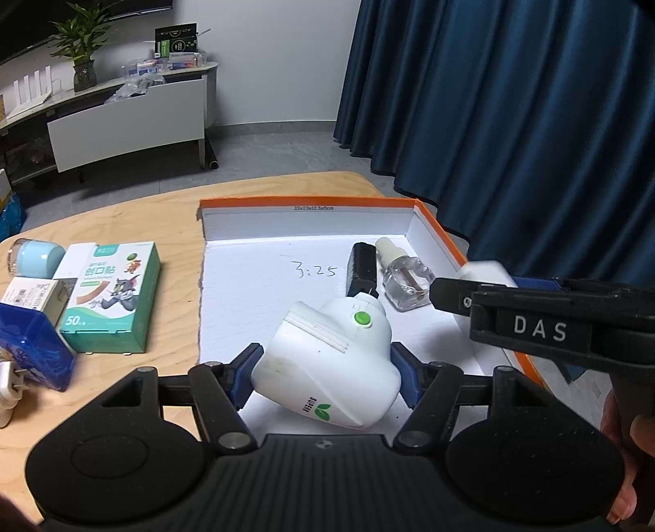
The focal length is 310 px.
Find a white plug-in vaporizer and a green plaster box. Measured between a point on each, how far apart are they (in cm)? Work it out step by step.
White plug-in vaporizer: pixel (326, 366), depth ≈ 11.0 cm
Green plaster box: pixel (110, 303), depth ≈ 18.6 cm
Difference in the image plane ≈ 16.1 cm
Depth difference = 18.6 − 11.0 = 7.6 cm
Straight-line distance = √(difference in the image plane² + depth difference²) = √(16.1² + 7.6²) = 17.8 cm
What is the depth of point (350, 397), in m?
0.11
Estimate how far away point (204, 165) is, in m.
1.15
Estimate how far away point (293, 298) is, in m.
0.25
